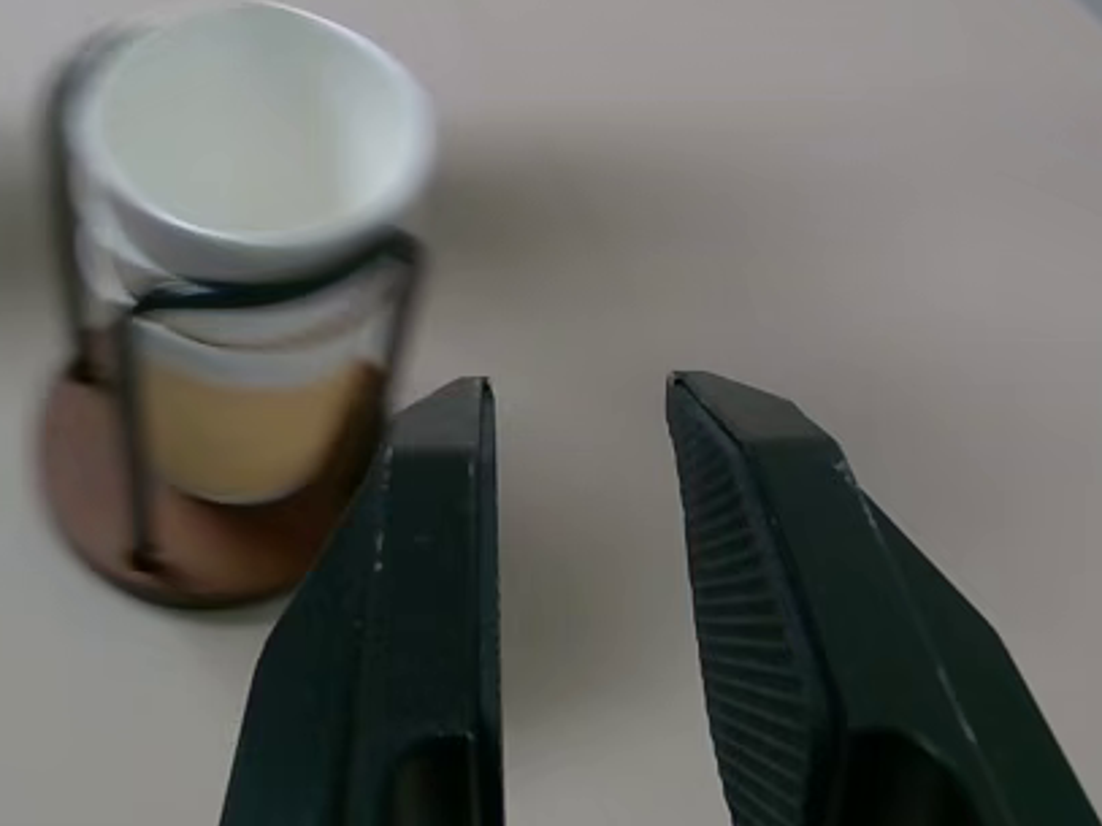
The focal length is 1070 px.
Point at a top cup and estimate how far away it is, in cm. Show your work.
Position in the image: (253, 139)
Opposite edges: (89, 186), (424, 95)
Size in the image = sqrt((424 - 89)^2 + (186 - 95)^2) = 347 px
Real size ≈ 7.0 cm
Depth = focal length * real size / size in the image = 1070 * 7.0 / 347 = 21.6 cm
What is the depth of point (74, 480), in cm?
28.3
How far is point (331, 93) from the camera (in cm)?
22.7
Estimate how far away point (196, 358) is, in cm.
22.0
